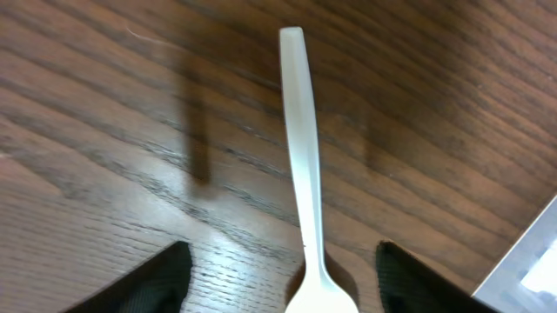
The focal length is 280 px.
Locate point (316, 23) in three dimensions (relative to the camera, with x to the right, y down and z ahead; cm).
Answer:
(1.3, -4.8, 10.1)

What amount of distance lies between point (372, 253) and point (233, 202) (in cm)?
7.1

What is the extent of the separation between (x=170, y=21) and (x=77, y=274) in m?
0.113

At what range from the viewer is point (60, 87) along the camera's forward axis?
98mm

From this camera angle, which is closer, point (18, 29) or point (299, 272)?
point (18, 29)

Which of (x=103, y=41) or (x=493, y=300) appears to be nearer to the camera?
(x=103, y=41)

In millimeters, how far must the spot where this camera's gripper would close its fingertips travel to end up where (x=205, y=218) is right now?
40

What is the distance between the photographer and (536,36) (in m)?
0.111

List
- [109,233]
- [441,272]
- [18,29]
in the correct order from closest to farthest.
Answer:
[18,29]
[109,233]
[441,272]

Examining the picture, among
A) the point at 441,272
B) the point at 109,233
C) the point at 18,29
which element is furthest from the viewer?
the point at 441,272

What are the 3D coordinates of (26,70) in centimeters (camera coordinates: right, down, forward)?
(-8.7, -2.9, 9.6)

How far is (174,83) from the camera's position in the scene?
102mm

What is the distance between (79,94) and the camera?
10.0cm

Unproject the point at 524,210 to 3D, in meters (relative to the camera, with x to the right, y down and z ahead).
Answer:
(0.120, 0.026, 0.137)

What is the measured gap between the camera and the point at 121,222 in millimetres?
116

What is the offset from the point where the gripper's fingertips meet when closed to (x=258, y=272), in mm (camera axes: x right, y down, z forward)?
(-9, 20, 36)

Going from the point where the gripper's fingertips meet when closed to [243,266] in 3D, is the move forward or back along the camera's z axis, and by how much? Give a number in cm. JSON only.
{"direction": "forward", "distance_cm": 3.4}

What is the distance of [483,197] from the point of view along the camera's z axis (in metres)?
0.132

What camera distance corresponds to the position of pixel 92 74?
0.098 meters

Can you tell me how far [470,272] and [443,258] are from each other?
0.79 inches

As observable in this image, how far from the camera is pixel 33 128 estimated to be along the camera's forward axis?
10.2 centimetres

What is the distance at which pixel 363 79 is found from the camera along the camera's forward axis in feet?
0.358

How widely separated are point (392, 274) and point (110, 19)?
119 mm

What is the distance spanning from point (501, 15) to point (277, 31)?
86mm

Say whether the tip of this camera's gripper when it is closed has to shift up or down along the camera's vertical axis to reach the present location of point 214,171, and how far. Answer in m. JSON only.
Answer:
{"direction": "up", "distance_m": 0.028}

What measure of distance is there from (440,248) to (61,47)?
17.9 cm

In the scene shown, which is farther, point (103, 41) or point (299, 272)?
point (299, 272)
